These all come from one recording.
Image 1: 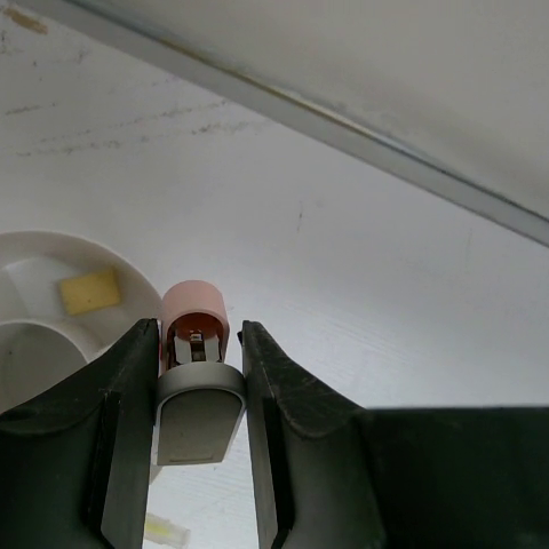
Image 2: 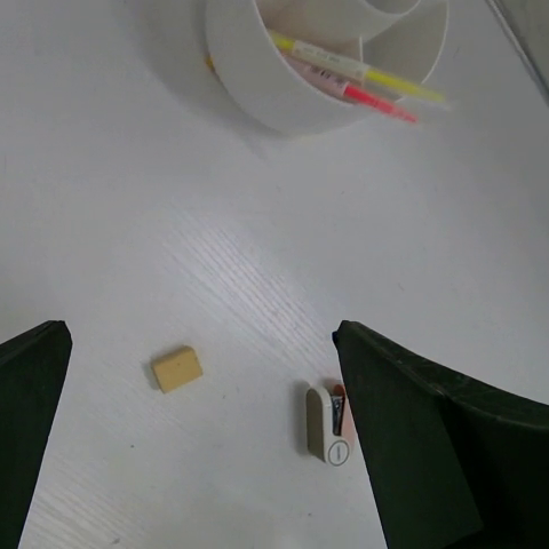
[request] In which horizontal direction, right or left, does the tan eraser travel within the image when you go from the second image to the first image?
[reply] left
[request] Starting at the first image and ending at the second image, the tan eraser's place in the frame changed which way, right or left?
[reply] right
